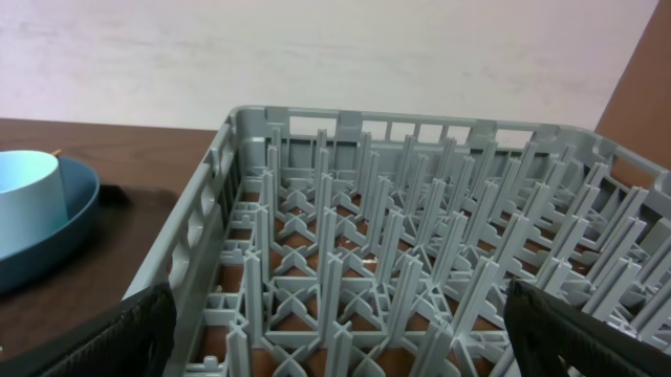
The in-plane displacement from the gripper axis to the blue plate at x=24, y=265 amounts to 24.4cm left and 9.6cm down.
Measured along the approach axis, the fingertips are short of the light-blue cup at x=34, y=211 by 16.6cm.
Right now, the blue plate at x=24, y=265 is 29.8cm from the gripper tips.
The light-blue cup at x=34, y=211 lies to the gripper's left.
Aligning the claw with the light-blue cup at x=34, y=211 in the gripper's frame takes 24.3cm left and 6.0cm down.
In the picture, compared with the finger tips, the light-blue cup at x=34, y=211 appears higher.
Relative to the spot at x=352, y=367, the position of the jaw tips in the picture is higher.
